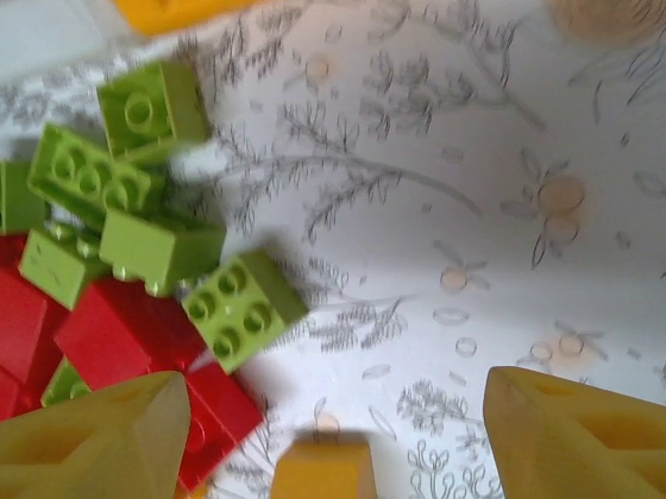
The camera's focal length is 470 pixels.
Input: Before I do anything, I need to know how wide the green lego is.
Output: Around 1.4 in.
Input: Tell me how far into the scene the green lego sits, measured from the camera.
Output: Around 6.3 in.
